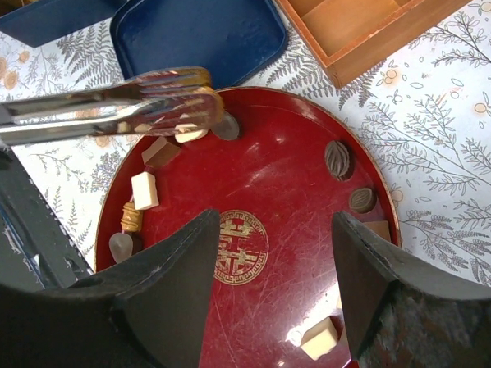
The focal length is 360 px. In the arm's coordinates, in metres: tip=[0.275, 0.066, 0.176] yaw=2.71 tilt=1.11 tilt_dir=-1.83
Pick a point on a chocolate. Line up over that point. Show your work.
Chocolate: at (361, 200)
Where the gripper would land: (345, 234)
Error right in the picture ≈ 0.017 m
Error up in the picture ≈ 0.027 m
Picture right, in the arm's axes = (cos(yaw), sin(yaw)) = (cos(2.71), sin(2.71)) = (-0.908, 0.418)
Picture up, in the arm's axes = (-sin(yaw), cos(yaw)) = (-0.418, -0.908)
Move = error right · picture right + error up · picture up = 0.017 · (-0.908, 0.418) + 0.027 · (-0.418, -0.908) = (-0.027, -0.017) m
New position = tip + move = (0.275, 0.066) + (-0.027, -0.017) = (0.248, 0.049) m
Distance to move = √((-0.027)² + (-0.017)²) = 0.032 m
Lined up before the move (within 0.02 m)? 0.032 ≥ 0.02, so no
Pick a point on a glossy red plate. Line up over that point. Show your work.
Glossy red plate: at (257, 177)
Where the gripper would land: (345, 234)
Error right in the picture ≈ -0.081 m
Error up in the picture ≈ 0.055 m
Picture right, in the arm's axes = (cos(yaw), sin(yaw)) = (cos(2.71), sin(2.71)) = (-0.908, 0.418)
Picture up, in the arm's axes = (-sin(yaw), cos(yaw)) = (-0.418, -0.908)
Move = error right · picture right + error up · picture up = -0.081 · (-0.908, 0.418) + 0.055 · (-0.418, -0.908) = (0.051, -0.084) m
New position = tip + move = (0.275, 0.066) + (0.051, -0.084) = (0.326, -0.018) m
Distance to move = √(0.051² + (-0.084)²) = 0.098 m
Lined up before the move (within 0.02 m)? 0.098 ≥ 0.02, so no
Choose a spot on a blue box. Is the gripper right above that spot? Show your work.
Blue box: at (83, 3)
Where the gripper would land: (345, 234)
Error right in the picture ≈ -0.295 m
Error up in the picture ≈ 0.279 m
Picture right, in the arm's axes = (cos(yaw), sin(yaw)) = (cos(2.71), sin(2.71)) = (-0.908, 0.418)
Picture up, in the arm's axes = (-sin(yaw), cos(yaw)) = (-0.418, -0.908)
Move = error right · picture right + error up · picture up = -0.295 · (-0.908, 0.418) + 0.279 · (-0.418, -0.908) = (0.151, -0.377) m
New position = tip + move = (0.275, 0.066) + (0.151, -0.377) = (0.426, -0.311) m
Distance to move = √(0.151² + (-0.377)²) = 0.406 m
Lined up (within 0.02 m)? 0.406 ≥ 0.02, so no
